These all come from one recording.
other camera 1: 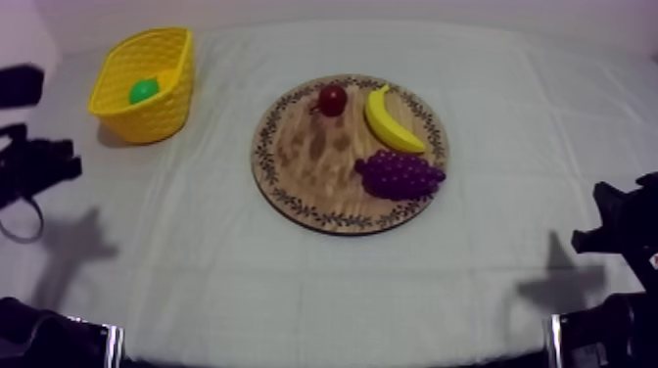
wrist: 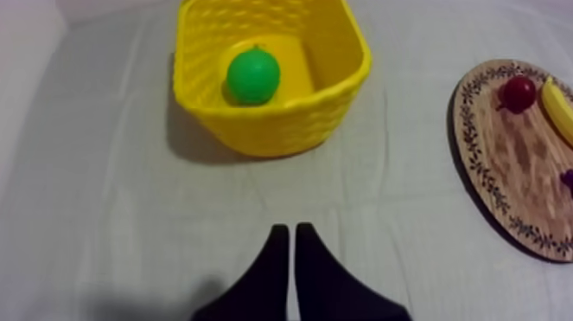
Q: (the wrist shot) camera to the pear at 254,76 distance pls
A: Roughly 37.8 cm.
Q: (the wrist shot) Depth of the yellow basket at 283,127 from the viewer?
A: Roughly 30.9 cm.
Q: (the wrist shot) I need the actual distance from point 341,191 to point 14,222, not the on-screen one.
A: Roughly 45.0 cm.
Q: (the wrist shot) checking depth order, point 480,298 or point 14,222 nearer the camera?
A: Point 480,298.
